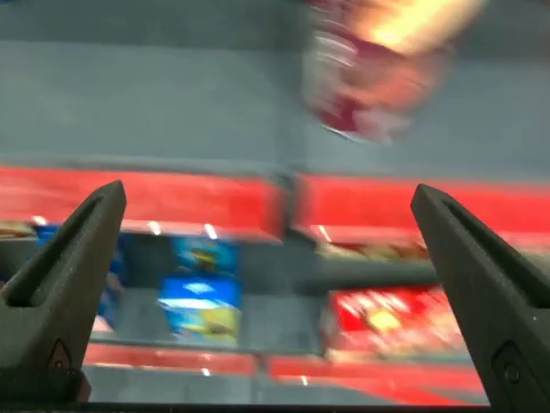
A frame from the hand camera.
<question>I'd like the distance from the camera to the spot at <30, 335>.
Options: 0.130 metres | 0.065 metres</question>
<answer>0.065 metres</answer>
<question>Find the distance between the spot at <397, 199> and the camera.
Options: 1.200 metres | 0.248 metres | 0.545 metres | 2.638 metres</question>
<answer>0.248 metres</answer>
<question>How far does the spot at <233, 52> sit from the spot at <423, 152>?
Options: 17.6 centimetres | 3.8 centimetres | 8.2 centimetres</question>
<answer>17.6 centimetres</answer>
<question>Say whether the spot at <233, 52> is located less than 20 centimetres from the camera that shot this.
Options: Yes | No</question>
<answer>No</answer>
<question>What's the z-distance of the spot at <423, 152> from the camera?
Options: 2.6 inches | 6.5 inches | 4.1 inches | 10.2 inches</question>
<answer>10.2 inches</answer>
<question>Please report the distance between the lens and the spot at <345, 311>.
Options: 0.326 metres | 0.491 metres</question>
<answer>0.491 metres</answer>
